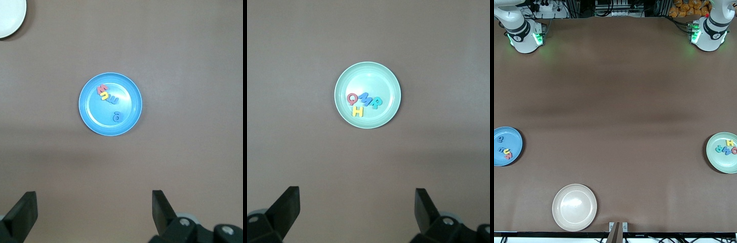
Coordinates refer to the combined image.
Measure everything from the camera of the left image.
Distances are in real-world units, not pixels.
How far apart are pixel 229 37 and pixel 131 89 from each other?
34.7 cm

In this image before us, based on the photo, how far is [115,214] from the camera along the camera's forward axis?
669 millimetres

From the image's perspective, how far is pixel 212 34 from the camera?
63.0 cm

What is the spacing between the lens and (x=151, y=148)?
0.65m

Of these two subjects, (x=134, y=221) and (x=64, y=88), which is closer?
(x=64, y=88)

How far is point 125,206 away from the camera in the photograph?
26.31 inches

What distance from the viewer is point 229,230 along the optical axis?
0.319 ft

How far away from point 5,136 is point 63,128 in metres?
0.20

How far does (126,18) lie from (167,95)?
0.28 m

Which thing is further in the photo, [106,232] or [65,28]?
[106,232]

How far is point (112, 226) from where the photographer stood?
2.206 feet

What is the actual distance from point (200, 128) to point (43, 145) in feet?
1.71

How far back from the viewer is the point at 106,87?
624 mm

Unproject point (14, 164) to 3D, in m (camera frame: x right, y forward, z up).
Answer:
(-0.361, 0.637, -0.147)

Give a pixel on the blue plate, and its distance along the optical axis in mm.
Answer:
(124, 94), 630 mm

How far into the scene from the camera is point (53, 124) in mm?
631

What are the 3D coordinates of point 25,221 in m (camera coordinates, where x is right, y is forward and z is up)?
(-0.063, 0.123, -0.066)
